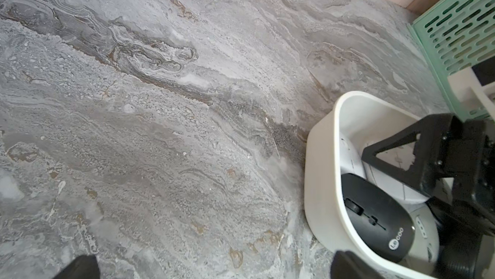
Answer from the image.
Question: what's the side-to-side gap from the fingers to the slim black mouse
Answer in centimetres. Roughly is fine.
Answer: Right: 15 centimetres

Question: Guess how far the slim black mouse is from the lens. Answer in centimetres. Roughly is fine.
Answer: About 22 centimetres

